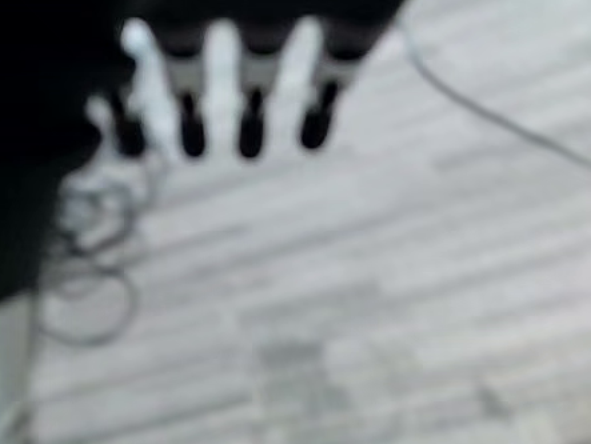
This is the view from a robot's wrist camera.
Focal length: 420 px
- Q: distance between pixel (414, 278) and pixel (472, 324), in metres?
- 0.091 metres
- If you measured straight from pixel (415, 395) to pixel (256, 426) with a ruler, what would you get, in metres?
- 0.197 metres
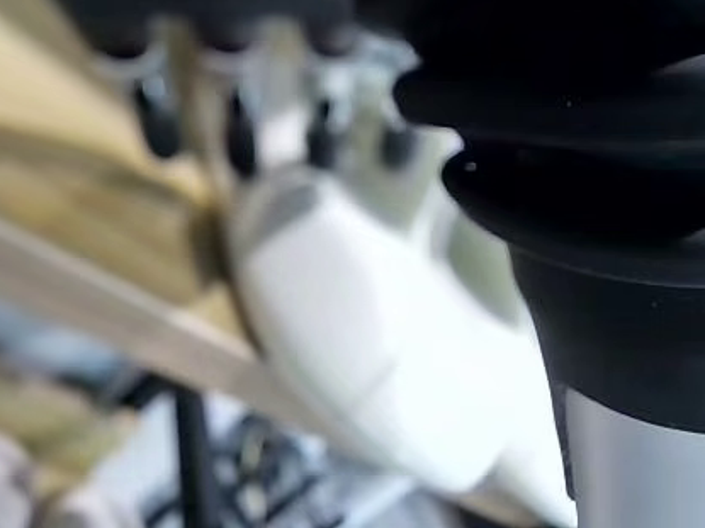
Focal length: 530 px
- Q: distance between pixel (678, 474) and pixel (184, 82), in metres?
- 0.175 metres
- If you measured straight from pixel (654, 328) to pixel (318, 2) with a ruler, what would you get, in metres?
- 0.075 metres
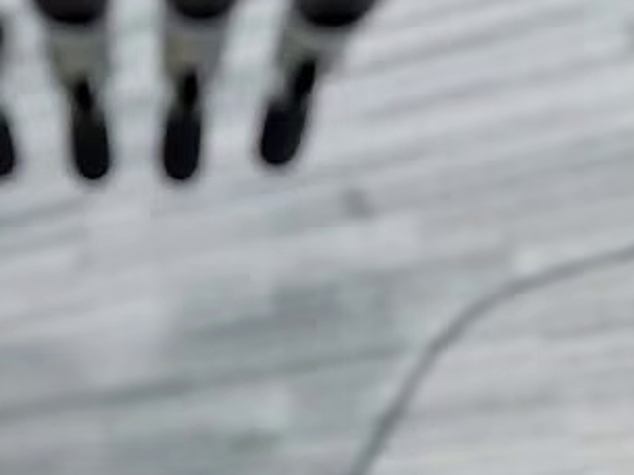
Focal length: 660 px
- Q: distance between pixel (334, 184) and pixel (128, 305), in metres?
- 0.240 metres
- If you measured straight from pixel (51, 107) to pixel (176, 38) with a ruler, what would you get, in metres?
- 0.674 metres
